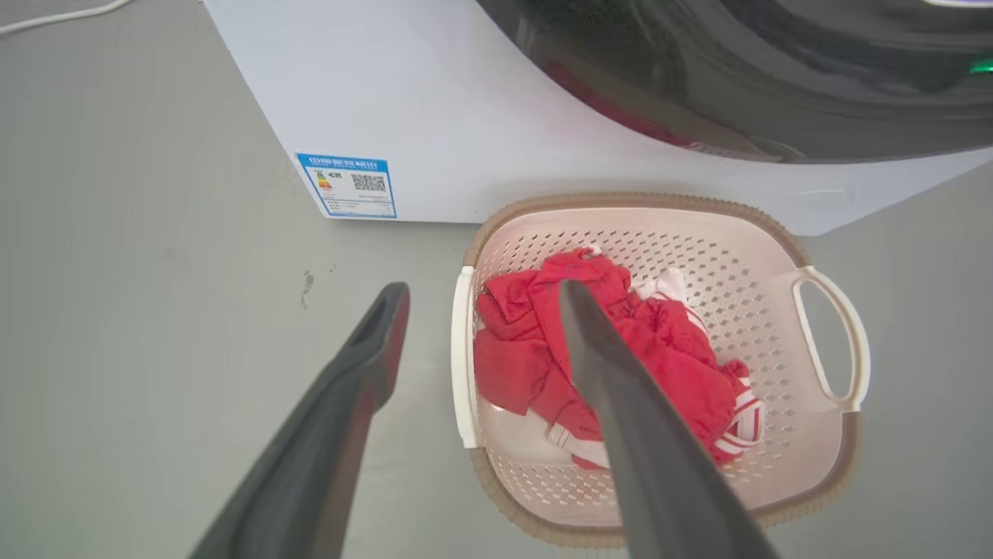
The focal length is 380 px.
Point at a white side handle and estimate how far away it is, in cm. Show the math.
Pixel: (463, 373)
Edges: (460, 272), (466, 447)
Size in pixels = √((466 - 460)² + (447 - 272)²) = 175 px
Actual size ≈ 11.2 cm
Depth = focal length · actual size / size in pixels = 380 · 11.2 / 175 = 24.3 cm
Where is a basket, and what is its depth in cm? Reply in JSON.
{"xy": [711, 237], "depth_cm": 36.7}
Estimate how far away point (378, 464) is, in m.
0.363
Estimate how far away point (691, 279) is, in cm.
41.9
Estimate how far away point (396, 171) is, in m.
0.324
